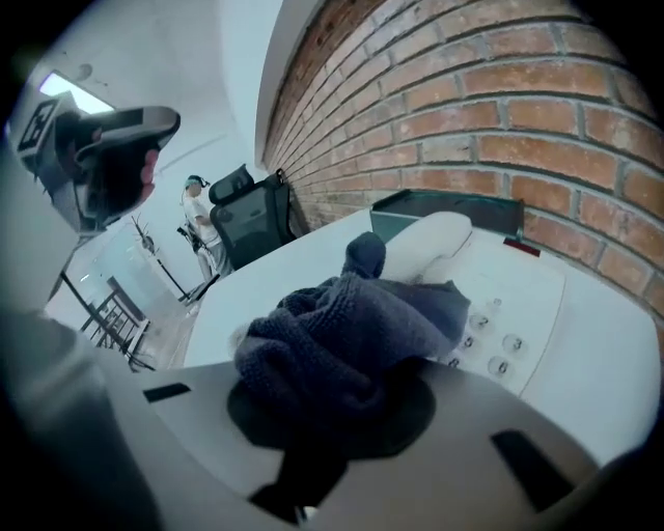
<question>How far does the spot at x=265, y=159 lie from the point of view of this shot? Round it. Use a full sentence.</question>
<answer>In this image, the depth of the spot at x=265, y=159 is roughly 178 cm.</answer>
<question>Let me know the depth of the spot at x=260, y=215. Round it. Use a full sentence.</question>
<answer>The camera is separated from the spot at x=260, y=215 by 88 cm.</answer>
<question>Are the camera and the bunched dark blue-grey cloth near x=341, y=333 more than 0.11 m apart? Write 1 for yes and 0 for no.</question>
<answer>0</answer>
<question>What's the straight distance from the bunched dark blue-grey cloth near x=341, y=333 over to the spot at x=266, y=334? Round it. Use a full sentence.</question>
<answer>The segment joining the bunched dark blue-grey cloth near x=341, y=333 and the spot at x=266, y=334 has a length of 4 cm.</answer>
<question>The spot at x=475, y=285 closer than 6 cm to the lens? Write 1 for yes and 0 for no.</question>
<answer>0</answer>
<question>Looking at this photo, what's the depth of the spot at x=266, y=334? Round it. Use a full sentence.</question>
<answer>The spot at x=266, y=334 lies at roughly 7 cm from the camera.</answer>
